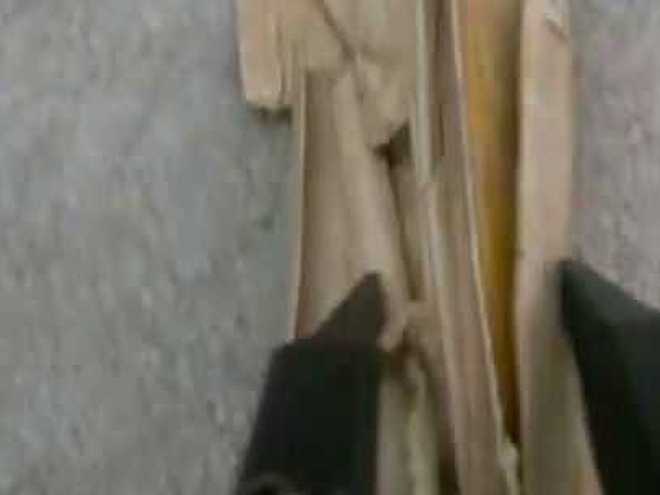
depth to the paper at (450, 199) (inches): 5.3
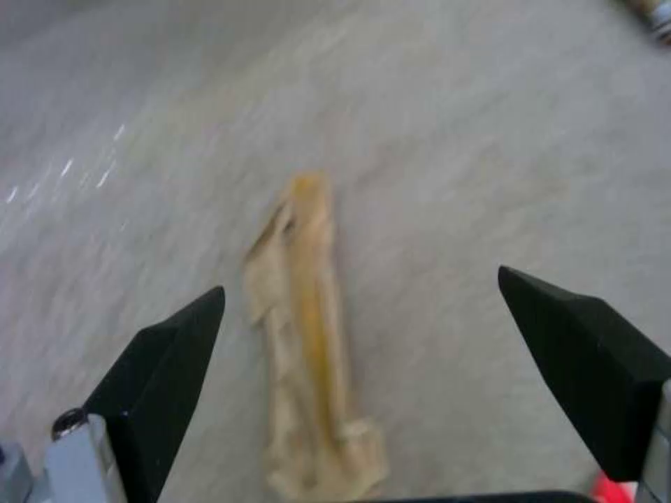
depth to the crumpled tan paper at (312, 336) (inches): 9.2
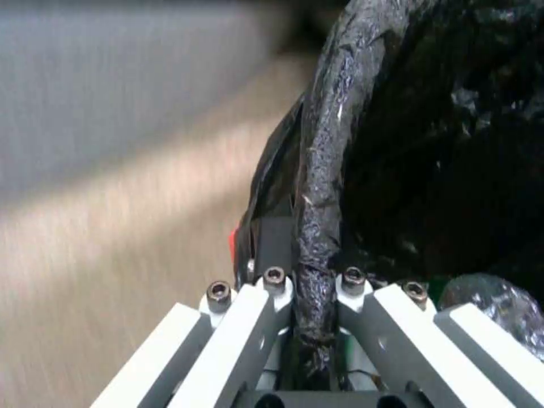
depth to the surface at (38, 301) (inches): 12.7
